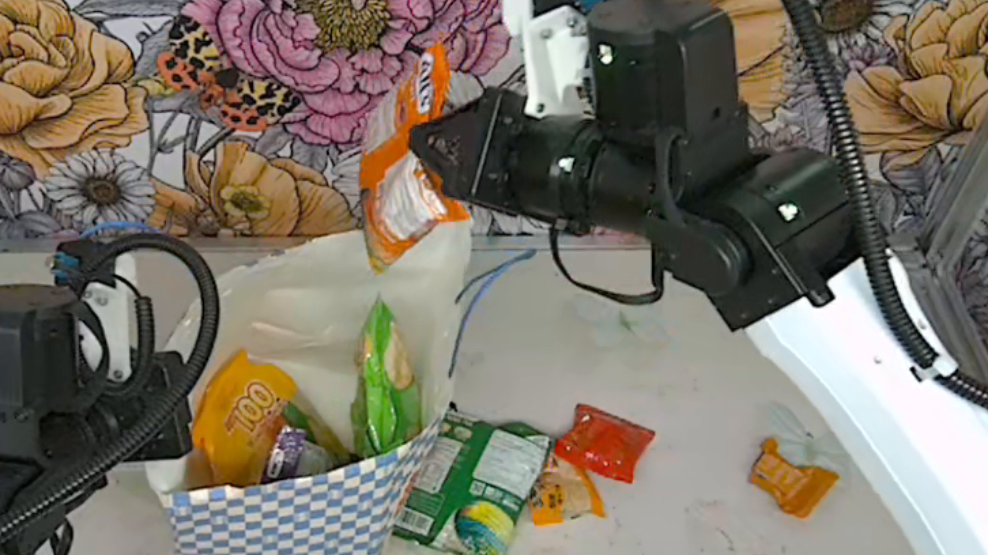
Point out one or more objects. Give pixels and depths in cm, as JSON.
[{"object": "green white snack packet", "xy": [468, 484], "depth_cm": 98.7}, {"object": "small orange white candy packet", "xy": [565, 491], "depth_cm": 99.2}, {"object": "red snack packet", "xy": [607, 445], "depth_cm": 101.2}, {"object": "small orange snack packet", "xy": [799, 491], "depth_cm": 101.2}]
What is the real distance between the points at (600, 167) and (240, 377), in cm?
49.0
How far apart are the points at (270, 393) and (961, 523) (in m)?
0.616
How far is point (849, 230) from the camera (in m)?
0.486
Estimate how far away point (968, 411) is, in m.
0.476
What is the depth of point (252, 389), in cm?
95.0
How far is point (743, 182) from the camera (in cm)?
49.3
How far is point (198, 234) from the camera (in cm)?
125.8
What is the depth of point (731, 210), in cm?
48.0
